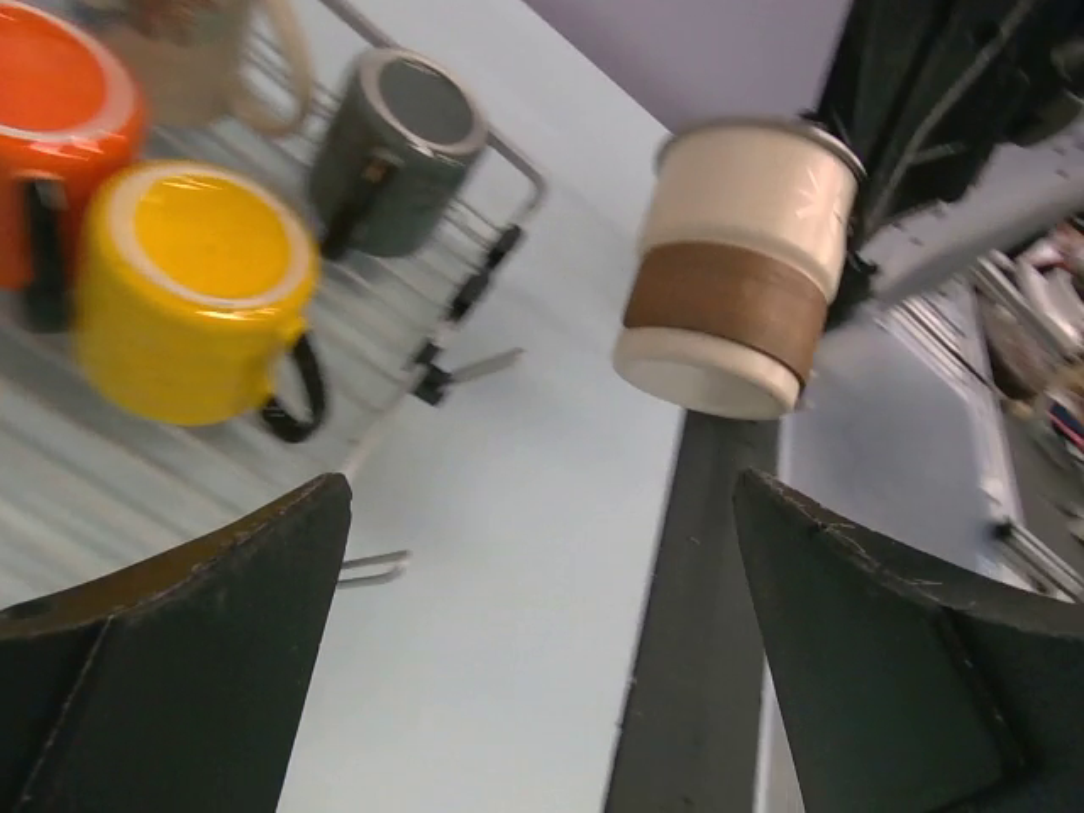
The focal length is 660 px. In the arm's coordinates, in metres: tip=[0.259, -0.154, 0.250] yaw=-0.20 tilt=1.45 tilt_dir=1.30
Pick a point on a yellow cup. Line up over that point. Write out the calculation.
Yellow cup: at (197, 266)
Where the gripper would land: (288, 664)
Gap right in the image ≈ -0.086 m
Gap up in the image ≈ 0.116 m
Image right, in the arm's axes = (cos(yaw), sin(yaw)) = (cos(-0.20), sin(-0.20)) = (0.980, -0.199)
Image up, in the arm's axes = (-sin(yaw), cos(yaw)) = (0.199, 0.980)
Move = gap right * image right + gap up * image up = -0.086 * (0.980, -0.199) + 0.116 * (0.199, 0.980) = (-0.061, 0.131) m
New position = tip + move = (0.259, -0.154) + (-0.061, 0.131) = (0.198, -0.023) m
Length of the move = sqrt((-0.061)^2 + 0.131^2) = 0.145 m
Lined up before moving (within 0.02 m)? 0.145 >= 0.02, so no
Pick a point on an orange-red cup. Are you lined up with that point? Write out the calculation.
Orange-red cup: at (73, 110)
Where the gripper would land: (288, 664)
Gap right in the image ≈ -0.143 m
Gap up in the image ≈ 0.167 m
Image right, in the arm's axes = (cos(yaw), sin(yaw)) = (cos(-0.20), sin(-0.20)) = (0.980, -0.199)
Image up, in the arm's axes = (-sin(yaw), cos(yaw)) = (0.199, 0.980)
Move = gap right * image right + gap up * image up = -0.143 * (0.980, -0.199) + 0.167 * (0.199, 0.980) = (-0.107, 0.192) m
New position = tip + move = (0.259, -0.154) + (-0.107, 0.192) = (0.152, 0.038) m
Length of the move = sqrt((-0.107)^2 + 0.192^2) = 0.220 m
Lined up (within 0.02 m)? 0.220 >= 0.02, so no
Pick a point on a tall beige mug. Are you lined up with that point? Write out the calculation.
Tall beige mug: at (182, 46)
Where the gripper would land: (288, 664)
Gap right in the image ≈ -0.128 m
Gap up in the image ≈ 0.264 m
Image right, in the arm's axes = (cos(yaw), sin(yaw)) = (cos(-0.20), sin(-0.20)) = (0.980, -0.199)
Image up, in the arm's axes = (-sin(yaw), cos(yaw)) = (0.199, 0.980)
Move = gap right * image right + gap up * image up = -0.128 * (0.980, -0.199) + 0.264 * (0.199, 0.980) = (-0.073, 0.284) m
New position = tip + move = (0.259, -0.154) + (-0.073, 0.284) = (0.186, 0.130) m
Length of the move = sqrt((-0.073)^2 + 0.284^2) = 0.293 m
Lined up (within 0.02 m)? 0.293 >= 0.02, so no
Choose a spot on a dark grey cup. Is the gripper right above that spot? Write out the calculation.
Dark grey cup: at (409, 134)
Where the gripper would land: (288, 664)
Gap right in the image ≈ -0.015 m, ignoring height (the point only appears right of the landing spot because of the viewpoint)
Gap up in the image ≈ 0.242 m
Image right, in the arm's axes = (cos(yaw), sin(yaw)) = (cos(-0.20), sin(-0.20)) = (0.980, -0.199)
Image up, in the arm's axes = (-sin(yaw), cos(yaw)) = (0.199, 0.980)
Move = gap right * image right + gap up * image up = -0.015 * (0.980, -0.199) + 0.242 * (0.199, 0.980) = (0.033, 0.240) m
New position = tip + move = (0.259, -0.154) + (0.033, 0.240) = (0.292, 0.086) m
Length of the move = sqrt(0.033^2 + 0.240^2) = 0.242 m
Lined up (within 0.02 m)? 0.242 >= 0.02, so no
